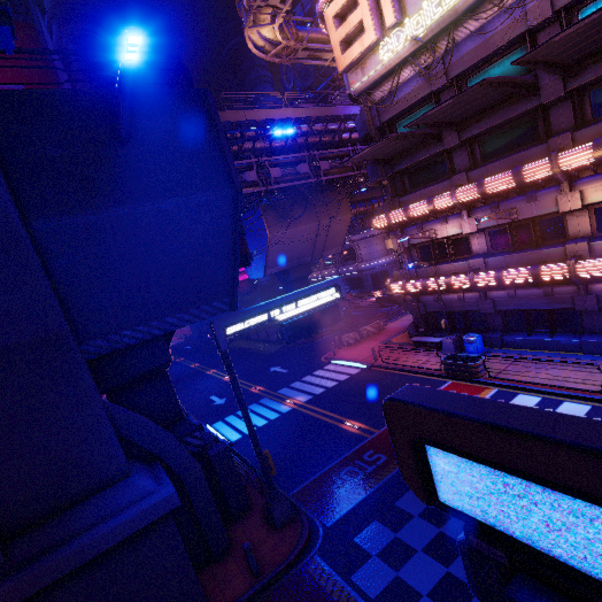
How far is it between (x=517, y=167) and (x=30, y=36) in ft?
247

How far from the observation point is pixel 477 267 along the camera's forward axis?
67.1ft

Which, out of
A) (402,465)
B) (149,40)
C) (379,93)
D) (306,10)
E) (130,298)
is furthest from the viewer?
(149,40)

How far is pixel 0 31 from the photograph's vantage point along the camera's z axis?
207 inches

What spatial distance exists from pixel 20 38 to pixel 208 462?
7572cm

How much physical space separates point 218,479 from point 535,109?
67.0ft

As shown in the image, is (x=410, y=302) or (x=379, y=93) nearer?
(x=379, y=93)

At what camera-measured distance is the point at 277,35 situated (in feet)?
89.3

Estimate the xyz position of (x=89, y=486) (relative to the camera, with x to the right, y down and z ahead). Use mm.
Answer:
(-4918, 4343, 8668)

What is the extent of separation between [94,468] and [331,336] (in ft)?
95.7

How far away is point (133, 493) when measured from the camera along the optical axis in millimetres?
8861

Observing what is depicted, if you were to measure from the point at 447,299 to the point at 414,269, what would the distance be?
299 cm

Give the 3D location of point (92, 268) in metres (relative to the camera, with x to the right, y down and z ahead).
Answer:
(-5.23, -0.80, 9.62)

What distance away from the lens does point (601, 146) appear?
1379 cm

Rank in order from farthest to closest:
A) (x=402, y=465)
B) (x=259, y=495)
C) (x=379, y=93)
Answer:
(x=379, y=93), (x=259, y=495), (x=402, y=465)

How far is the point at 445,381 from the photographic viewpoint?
1918 cm

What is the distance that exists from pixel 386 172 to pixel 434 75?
5.89m

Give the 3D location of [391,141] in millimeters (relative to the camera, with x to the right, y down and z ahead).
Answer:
(4738, -8233, 19271)

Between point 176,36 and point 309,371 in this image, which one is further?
point 176,36

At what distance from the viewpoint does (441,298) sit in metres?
22.0

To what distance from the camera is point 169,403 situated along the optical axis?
13147 mm

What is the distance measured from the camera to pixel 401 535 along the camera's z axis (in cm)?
1037

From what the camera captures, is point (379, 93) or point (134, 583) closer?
point (134, 583)
